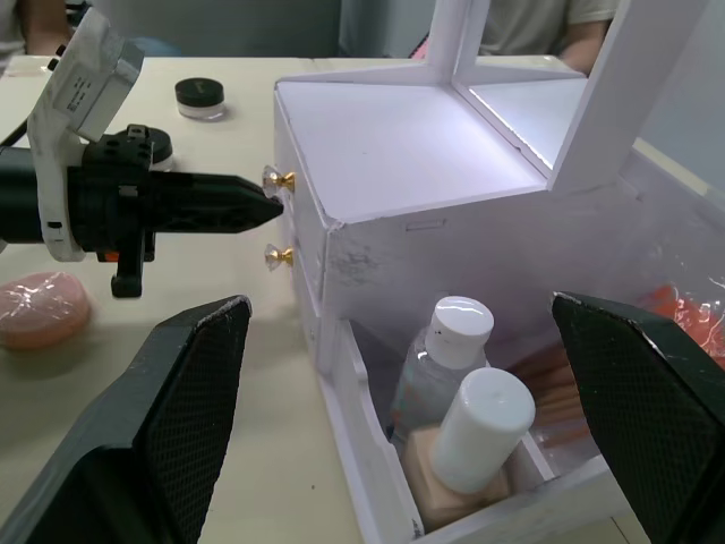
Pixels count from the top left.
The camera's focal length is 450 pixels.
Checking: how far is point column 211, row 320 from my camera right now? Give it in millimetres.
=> 80
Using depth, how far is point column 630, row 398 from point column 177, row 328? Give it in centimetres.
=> 7.7
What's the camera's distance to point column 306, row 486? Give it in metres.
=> 0.225
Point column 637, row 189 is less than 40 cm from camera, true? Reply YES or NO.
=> YES
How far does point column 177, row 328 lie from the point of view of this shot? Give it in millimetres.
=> 74
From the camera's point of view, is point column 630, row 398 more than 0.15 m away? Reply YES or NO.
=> NO
